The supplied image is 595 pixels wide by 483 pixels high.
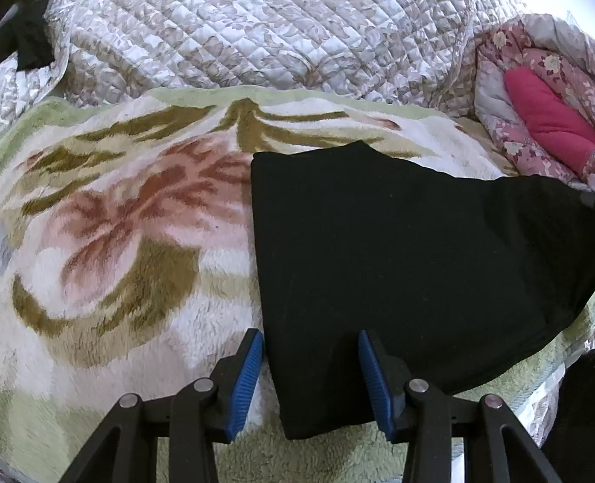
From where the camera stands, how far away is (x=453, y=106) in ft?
1.54

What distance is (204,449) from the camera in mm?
47

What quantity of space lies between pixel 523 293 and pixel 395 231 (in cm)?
11.9

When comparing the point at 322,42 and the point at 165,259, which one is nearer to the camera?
the point at 165,259

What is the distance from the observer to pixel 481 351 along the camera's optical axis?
0.12 m

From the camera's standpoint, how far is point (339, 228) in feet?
0.55

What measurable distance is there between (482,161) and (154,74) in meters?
0.53

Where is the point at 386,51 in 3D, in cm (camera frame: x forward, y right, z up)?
(37.1, 15.5, 35.5)

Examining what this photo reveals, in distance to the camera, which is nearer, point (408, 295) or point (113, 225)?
point (408, 295)

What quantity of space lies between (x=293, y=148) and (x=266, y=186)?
10.2 cm

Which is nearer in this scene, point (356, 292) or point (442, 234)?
point (356, 292)

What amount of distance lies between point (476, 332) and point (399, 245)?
0.08m

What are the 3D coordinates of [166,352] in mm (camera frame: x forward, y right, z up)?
(114, -68, -55)

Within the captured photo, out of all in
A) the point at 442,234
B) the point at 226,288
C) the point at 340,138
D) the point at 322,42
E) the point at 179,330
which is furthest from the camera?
the point at 322,42

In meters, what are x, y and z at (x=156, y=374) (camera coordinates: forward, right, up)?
(0.105, -0.072, -0.064)

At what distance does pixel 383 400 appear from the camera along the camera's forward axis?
0.07 meters

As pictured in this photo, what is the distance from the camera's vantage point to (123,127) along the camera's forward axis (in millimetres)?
240

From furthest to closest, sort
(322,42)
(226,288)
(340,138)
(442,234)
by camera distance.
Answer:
1. (322,42)
2. (340,138)
3. (442,234)
4. (226,288)

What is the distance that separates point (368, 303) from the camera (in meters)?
0.14

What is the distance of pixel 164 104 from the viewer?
11.52 inches

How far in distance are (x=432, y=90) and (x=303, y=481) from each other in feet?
2.05

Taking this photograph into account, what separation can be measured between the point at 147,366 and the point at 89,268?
9.4cm

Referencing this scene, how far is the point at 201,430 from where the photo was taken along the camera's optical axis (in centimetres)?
5.3
